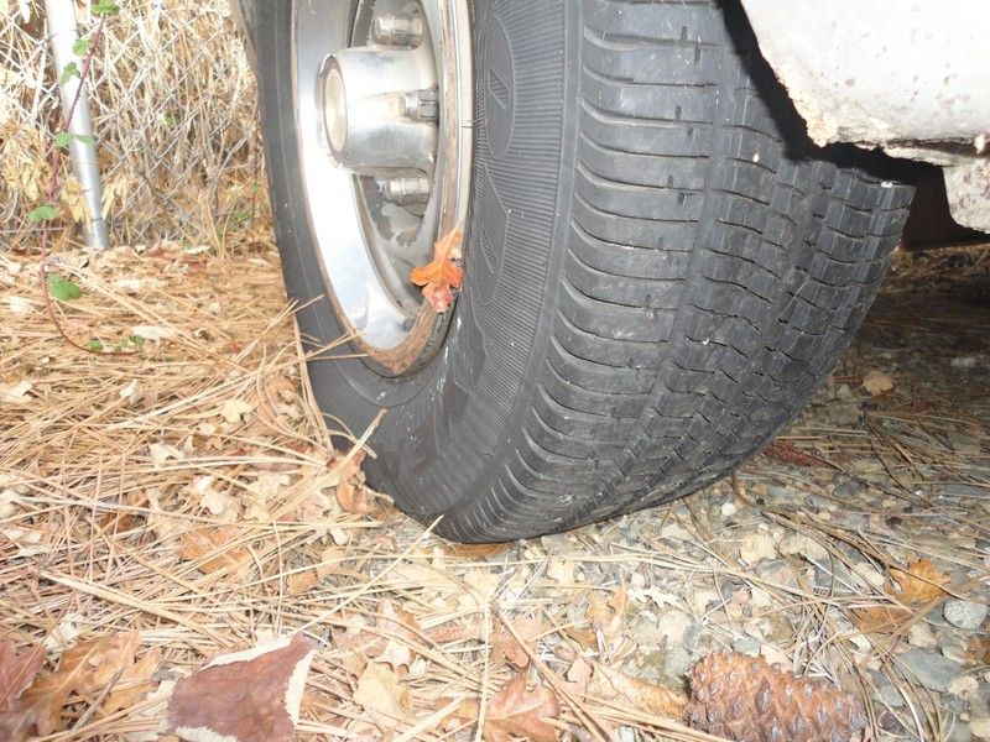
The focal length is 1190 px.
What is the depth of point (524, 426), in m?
0.67
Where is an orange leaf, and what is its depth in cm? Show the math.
Pixel: (441, 272)
Opposite edges: (433, 309), (454, 228)
Apparent span = √((454 − 433)² + (309 − 228)²) = 84 px
Real span ≈ 5.2 cm
Distance = focal length × real span / apparent span = 1190 × 5.2 / 84 = 73.7 cm
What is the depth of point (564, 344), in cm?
63.5
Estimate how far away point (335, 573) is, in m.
0.77
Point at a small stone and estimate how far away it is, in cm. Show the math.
Pixel: (931, 669)
Opposite edges: (901, 656), (954, 678)
Apparent span = √((954 − 901)² + (678 − 656)²) = 57 px
Real span ≈ 3.3 cm
Distance = focal length × real span / apparent span = 1190 × 3.3 / 57 = 68.9 cm
